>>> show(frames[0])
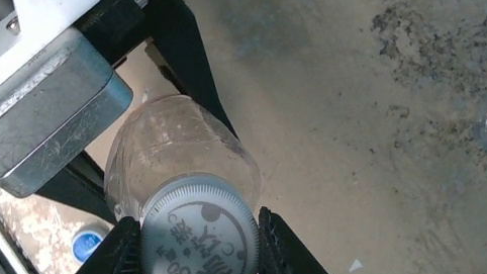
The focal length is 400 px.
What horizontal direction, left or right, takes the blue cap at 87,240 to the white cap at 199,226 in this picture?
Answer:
Right
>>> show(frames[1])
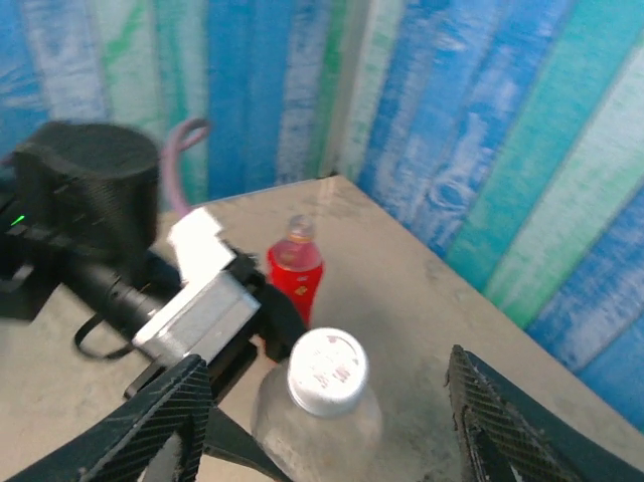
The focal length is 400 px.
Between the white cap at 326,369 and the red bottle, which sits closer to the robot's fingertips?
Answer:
The white cap
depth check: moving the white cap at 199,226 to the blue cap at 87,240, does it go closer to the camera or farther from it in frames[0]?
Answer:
Farther
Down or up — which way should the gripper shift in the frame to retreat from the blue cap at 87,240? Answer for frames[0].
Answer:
Up
